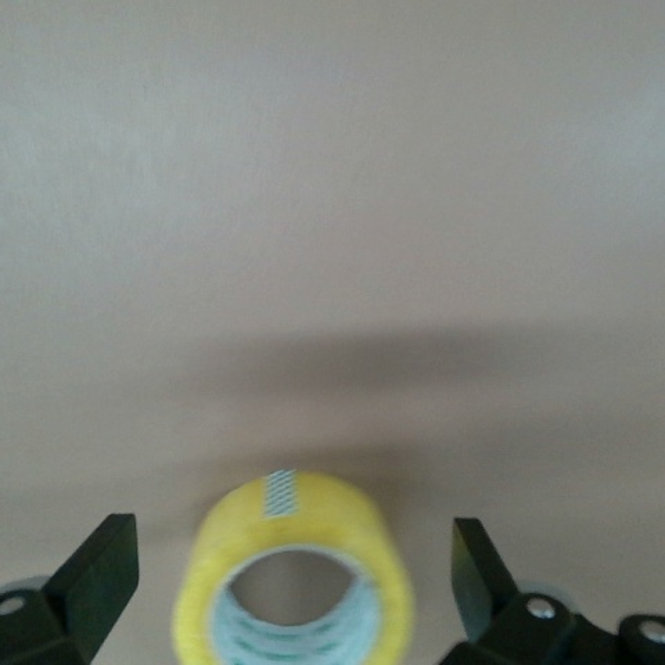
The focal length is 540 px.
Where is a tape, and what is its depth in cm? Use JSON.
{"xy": [287, 511], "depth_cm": 23.7}
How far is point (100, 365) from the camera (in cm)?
27.2
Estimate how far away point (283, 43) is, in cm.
26.0
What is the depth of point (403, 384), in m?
0.287
